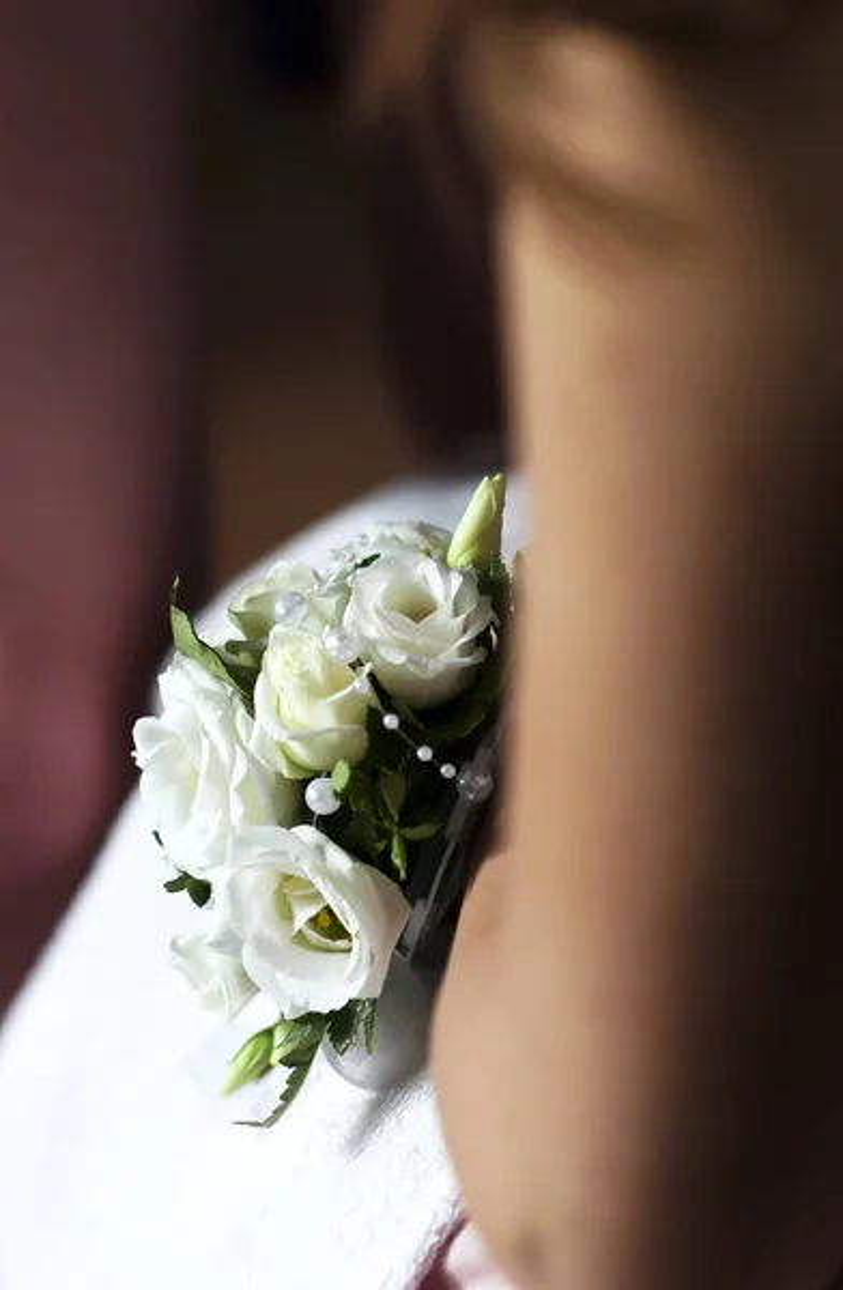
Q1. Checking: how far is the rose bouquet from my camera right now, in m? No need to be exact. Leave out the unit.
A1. 0.41

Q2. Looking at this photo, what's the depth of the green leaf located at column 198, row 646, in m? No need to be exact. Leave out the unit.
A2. 0.42

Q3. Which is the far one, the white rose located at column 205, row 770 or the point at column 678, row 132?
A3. white rose located at column 205, row 770

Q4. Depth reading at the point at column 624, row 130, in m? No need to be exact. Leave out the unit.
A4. 0.29

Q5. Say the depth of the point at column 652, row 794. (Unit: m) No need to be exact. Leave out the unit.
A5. 0.31

